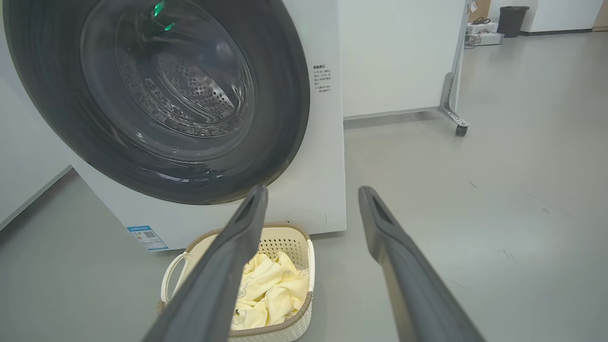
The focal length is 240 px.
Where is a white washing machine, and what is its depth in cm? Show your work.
Location: (182, 88)
Edge pixels: (49, 125), (342, 125)
Span in the image = 342 - 49 = 293 px
True span ≈ 50.9 cm
Depth = focal length * true span / span in the image = 240 * 50.9 / 293 = 41.7 cm
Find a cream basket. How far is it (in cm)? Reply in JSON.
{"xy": [283, 238], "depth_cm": 54.0}
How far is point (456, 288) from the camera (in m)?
0.50
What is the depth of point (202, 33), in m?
0.36
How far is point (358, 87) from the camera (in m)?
1.02
